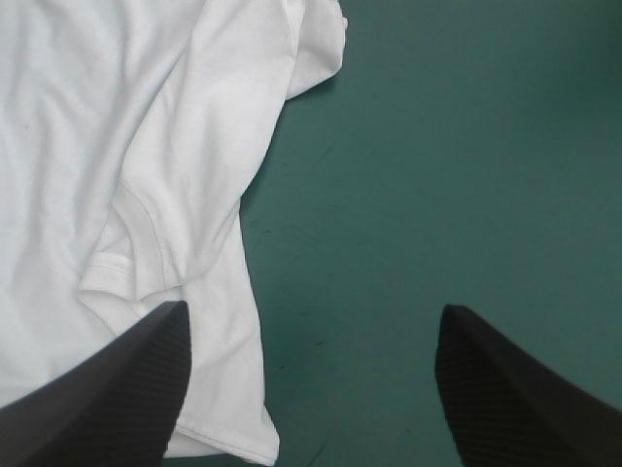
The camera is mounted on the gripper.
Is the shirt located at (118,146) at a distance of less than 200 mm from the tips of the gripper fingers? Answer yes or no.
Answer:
No
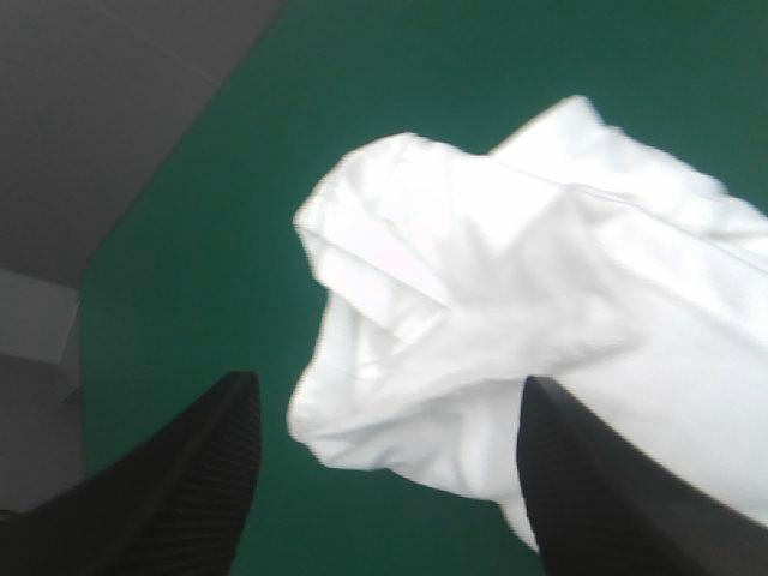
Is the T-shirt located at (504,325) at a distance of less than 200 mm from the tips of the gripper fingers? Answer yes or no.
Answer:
Yes
